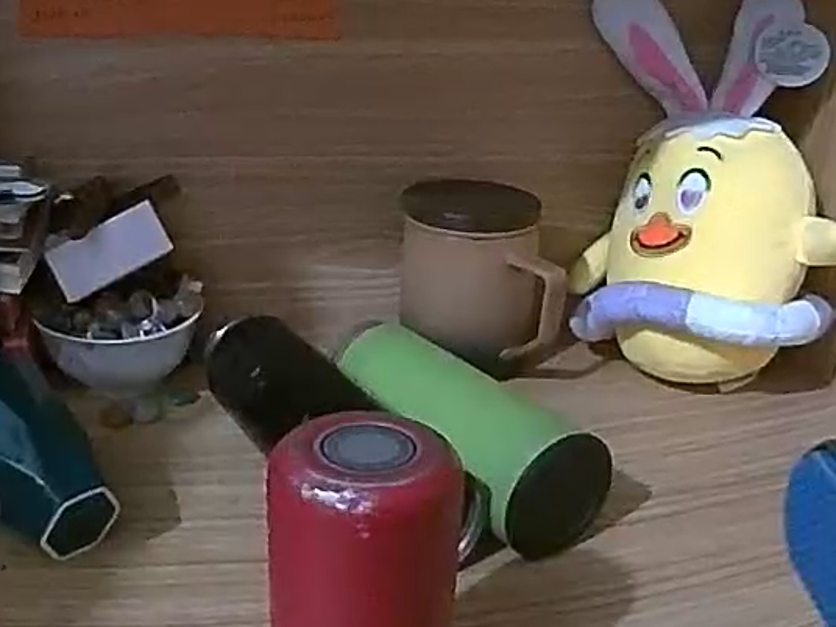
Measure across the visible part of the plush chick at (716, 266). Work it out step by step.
Actual size ≈ 17.9 cm
Edges: (658, 377), (786, 135)
Size in pixels = sqrt((786 - 658)^2 + (377 - 135)^2) = 274 px
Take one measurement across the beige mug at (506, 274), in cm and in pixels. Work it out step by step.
Actual size ≈ 10.8 cm
Edges: (400, 274), (565, 274)
Size in pixels = 565 - 400 = 165 px
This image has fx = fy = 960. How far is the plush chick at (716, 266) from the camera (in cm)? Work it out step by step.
Distance = focal length * actual size / size in pixels = 960 * 17.9 / 274 = 62.7 cm
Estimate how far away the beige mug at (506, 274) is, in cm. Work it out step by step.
Distance = focal length * actual size / size in pixels = 960 * 10.8 / 165 = 62.8 cm
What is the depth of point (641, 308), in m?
0.57
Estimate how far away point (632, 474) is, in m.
0.51
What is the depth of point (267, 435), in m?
0.48
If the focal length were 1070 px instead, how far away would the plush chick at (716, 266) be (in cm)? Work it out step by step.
Distance = focal length * actual size / size in pixels = 1070 * 17.9 / 274 = 69.9 cm
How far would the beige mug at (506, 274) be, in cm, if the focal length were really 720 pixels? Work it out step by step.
Distance = focal length * actual size / size in pixels = 720 * 10.8 / 165 = 47.1 cm
